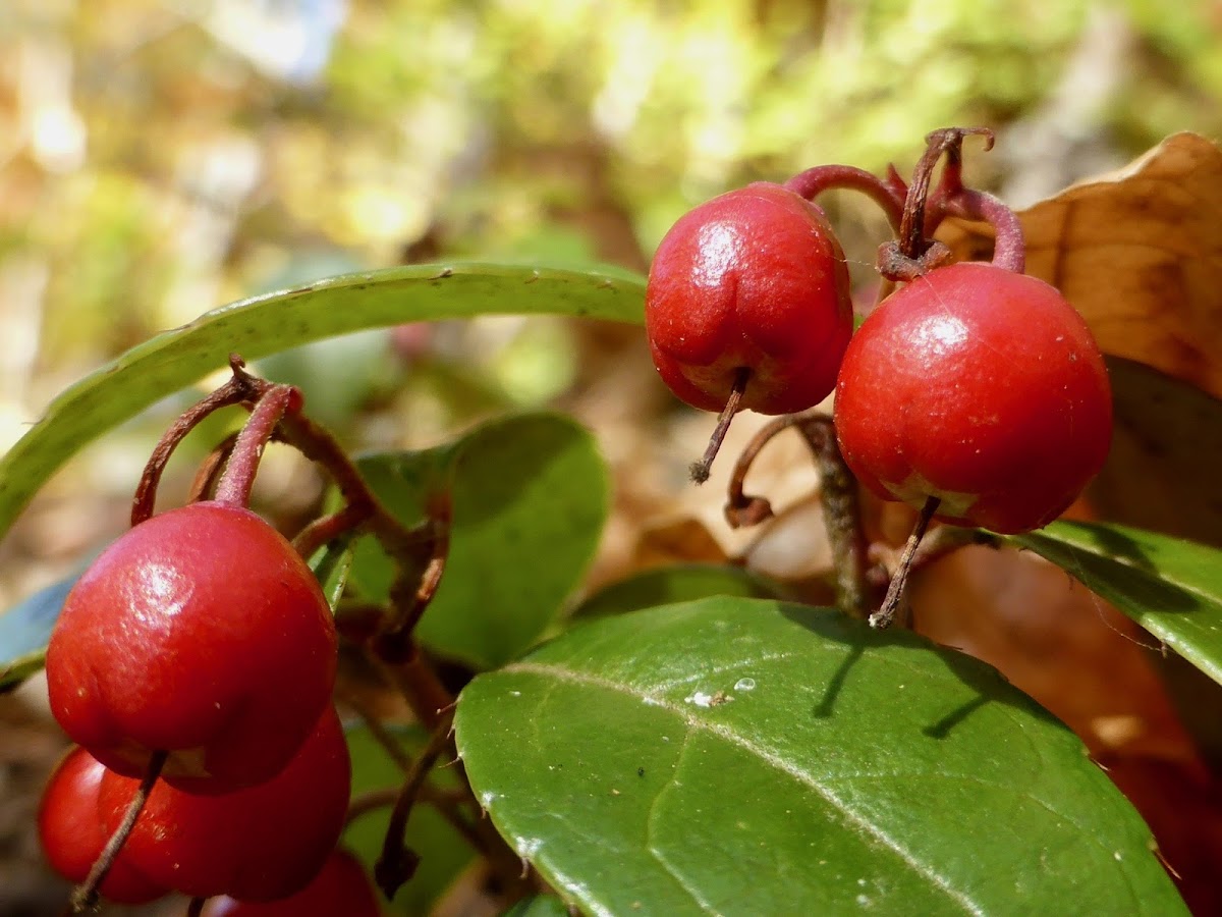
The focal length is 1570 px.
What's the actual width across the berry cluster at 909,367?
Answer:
0.6 in
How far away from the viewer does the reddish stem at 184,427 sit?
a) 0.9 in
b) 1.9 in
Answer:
b
